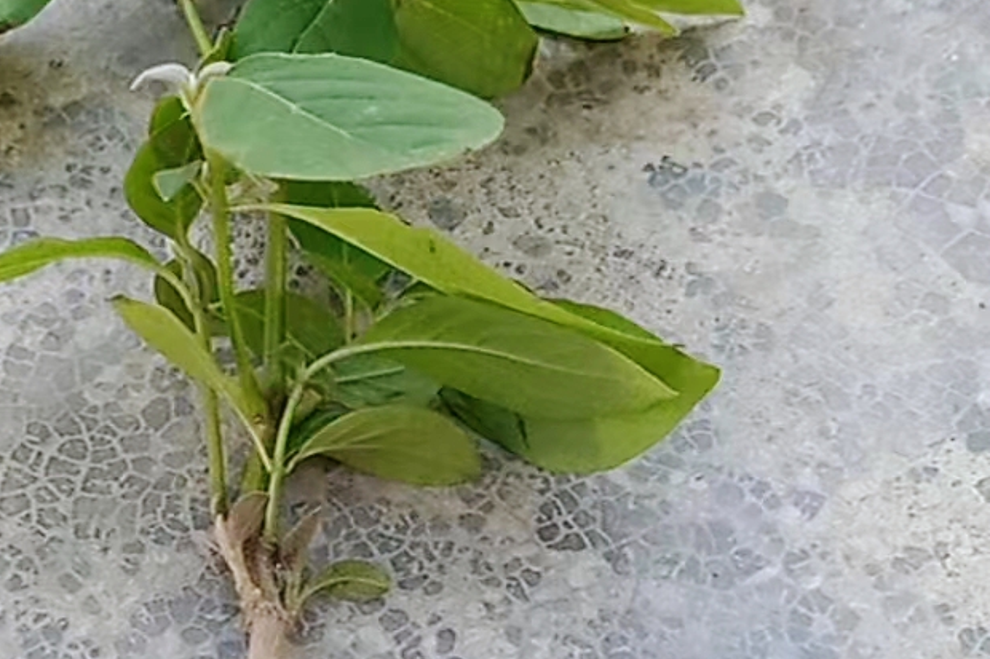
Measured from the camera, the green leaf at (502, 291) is 57.6 cm away.
